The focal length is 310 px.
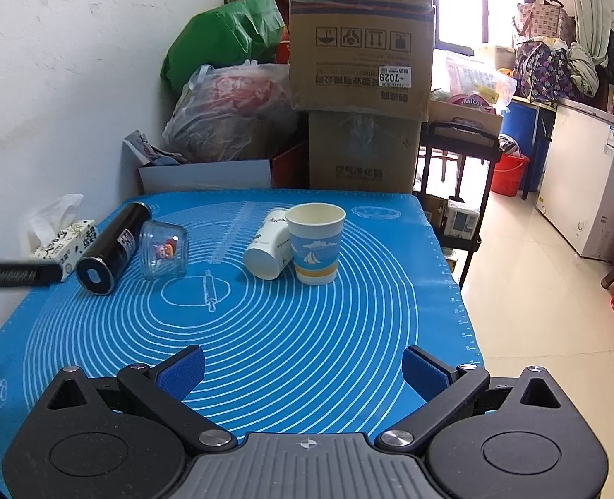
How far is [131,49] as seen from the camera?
59.6 cm

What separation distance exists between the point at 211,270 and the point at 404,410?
1.017 feet

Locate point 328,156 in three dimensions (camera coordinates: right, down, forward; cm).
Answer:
(4.9, -21.4, 68.5)

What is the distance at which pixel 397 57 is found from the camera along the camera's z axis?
46.0 centimetres

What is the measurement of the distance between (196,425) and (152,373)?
0.146 feet

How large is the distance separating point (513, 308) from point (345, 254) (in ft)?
3.135

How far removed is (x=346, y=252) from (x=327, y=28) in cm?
40.7

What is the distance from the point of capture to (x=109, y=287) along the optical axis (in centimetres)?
37.0

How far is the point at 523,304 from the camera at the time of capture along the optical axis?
39.78 inches

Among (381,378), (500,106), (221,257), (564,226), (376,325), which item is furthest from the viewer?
(564,226)

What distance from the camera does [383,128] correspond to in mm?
618

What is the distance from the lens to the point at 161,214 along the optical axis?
1.969 ft

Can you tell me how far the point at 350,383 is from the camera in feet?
0.864

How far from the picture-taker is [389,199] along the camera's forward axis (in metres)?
0.617

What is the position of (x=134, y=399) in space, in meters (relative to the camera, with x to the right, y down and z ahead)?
(-0.048, 0.041, 0.069)

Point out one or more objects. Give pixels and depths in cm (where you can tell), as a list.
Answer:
- clear glass cup (164, 255)
- black cylindrical cup (113, 249): 38.4 cm
- blue mat (310, 326): 32.7 cm
- tissue box (68, 243): 41.7 cm
- white paper cup (268, 251): 36.9 cm
- tiled floor (537, 297): 103.8 cm

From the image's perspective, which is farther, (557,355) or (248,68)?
(557,355)

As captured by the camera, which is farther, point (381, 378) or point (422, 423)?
point (381, 378)
